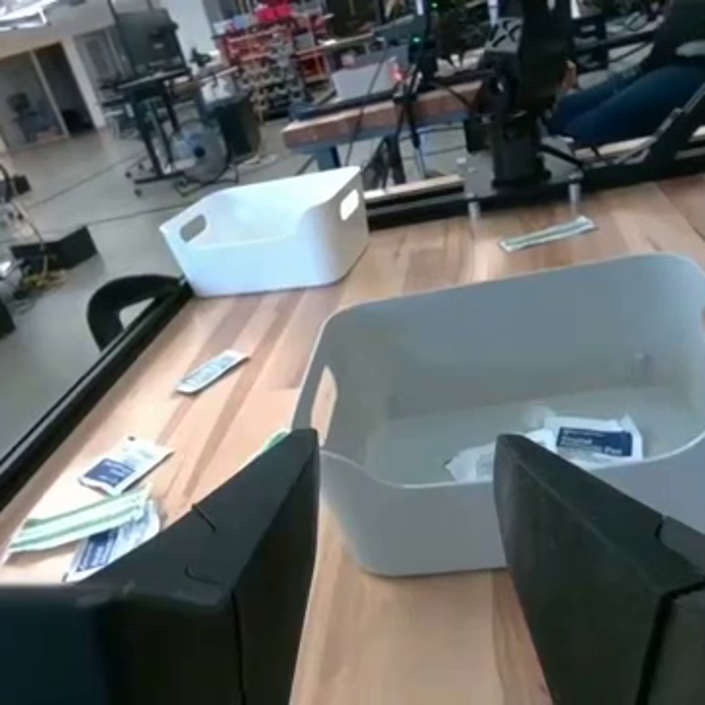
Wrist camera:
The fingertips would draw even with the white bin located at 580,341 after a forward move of 10 inches.
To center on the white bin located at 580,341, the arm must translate right.
